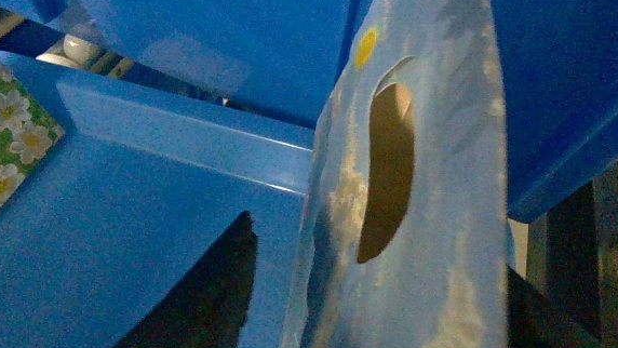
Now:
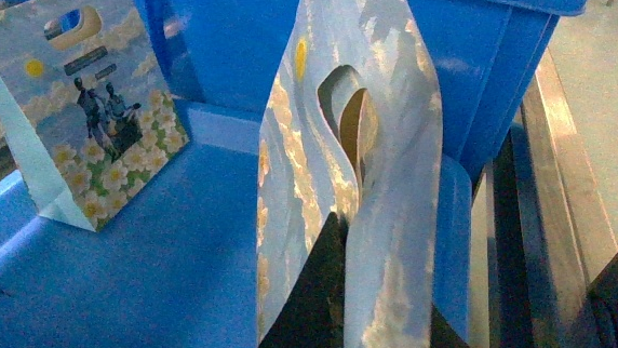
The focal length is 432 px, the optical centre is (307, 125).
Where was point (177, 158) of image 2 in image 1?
[45, 168]
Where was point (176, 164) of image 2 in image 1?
[44, 179]
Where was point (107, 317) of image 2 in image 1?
out of view
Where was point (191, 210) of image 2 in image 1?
[50, 280]
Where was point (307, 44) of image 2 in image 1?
moved
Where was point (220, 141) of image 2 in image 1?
[116, 137]
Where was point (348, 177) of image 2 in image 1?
moved
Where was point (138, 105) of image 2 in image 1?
out of view
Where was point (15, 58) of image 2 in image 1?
out of view
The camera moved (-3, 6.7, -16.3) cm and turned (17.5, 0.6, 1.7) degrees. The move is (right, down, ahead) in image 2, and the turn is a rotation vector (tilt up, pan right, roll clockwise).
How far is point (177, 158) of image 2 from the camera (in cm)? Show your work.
In image 1: (45, 168)
Lens distortion: small
Corrected for the turn = (45, 168) rotated by (-17.5, -0.6, -1.7) degrees = (19, 320)
Disparity in y = 320 - 158 = 162 px
Pixels from centre = 320 - 125 = 195 px
Depth = (focal length × move down - pixels from centre × move ahead) / disparity = (432 × 6.7 - 195 × (-16.3)) / 162 = (2894.4 - (-3178.5)) / 162 = 6072.9 / 162 = 37.5 cm
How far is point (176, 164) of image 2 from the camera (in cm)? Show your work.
In image 1: (44, 179)
Lens distortion: small
Corrected for the turn = (44, 179) rotated by (-17.5, -0.6, -1.7) degrees = (16, 333)
Disparity in y = 333 - 164 = 169 px
Pixels from centre = 333 - 125 = 208 px
Depth = (focal length × move down - pixels from centre × move ahead) / disparity = (432 × 6.7 - 208 × (-16.3)) / 169 = (2894.4 - (-3390.4)) / 169 = 6284.8 / 169 = 37.2 cm
